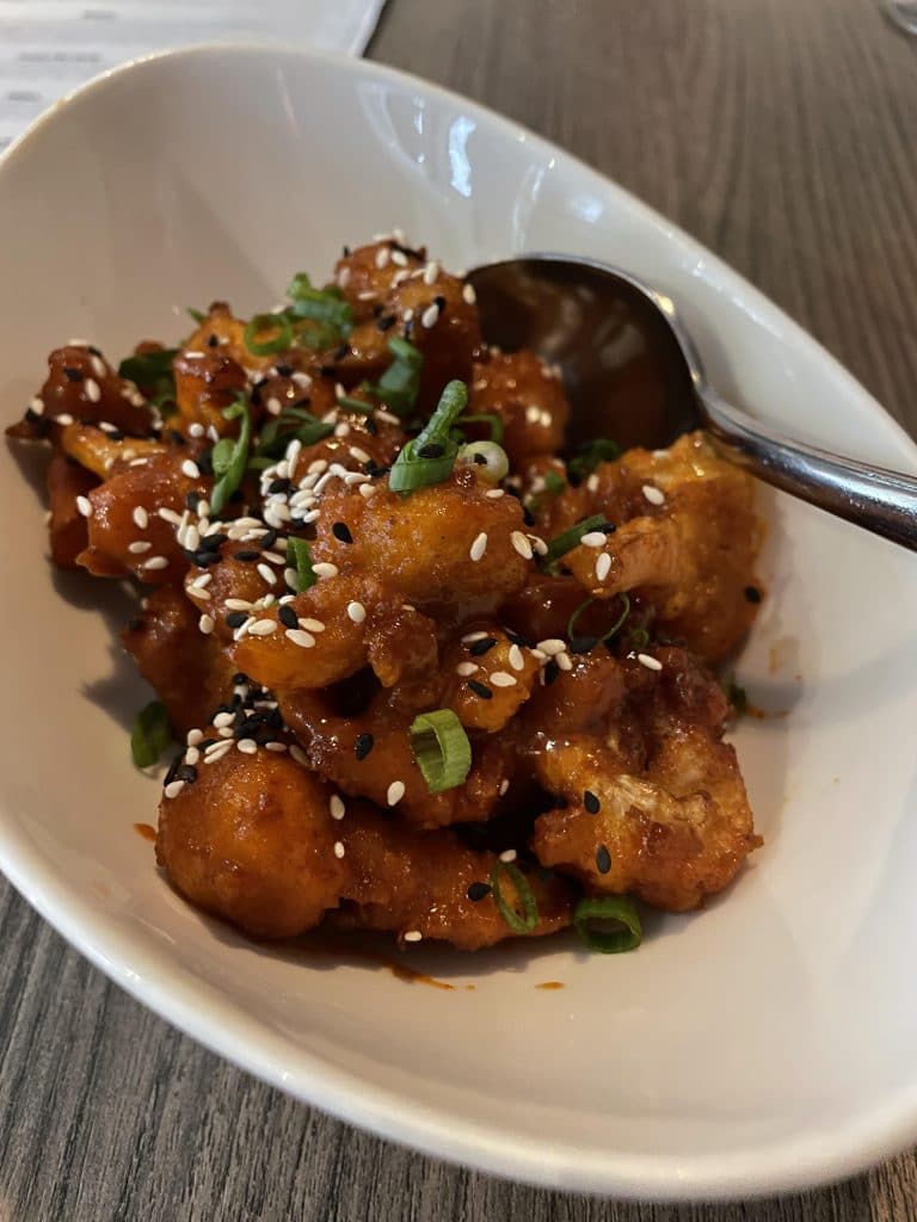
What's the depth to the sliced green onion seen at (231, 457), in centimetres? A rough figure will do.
It's roughly 24 cm from the lens.
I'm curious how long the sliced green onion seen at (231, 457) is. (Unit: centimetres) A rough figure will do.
2 cm end to end.
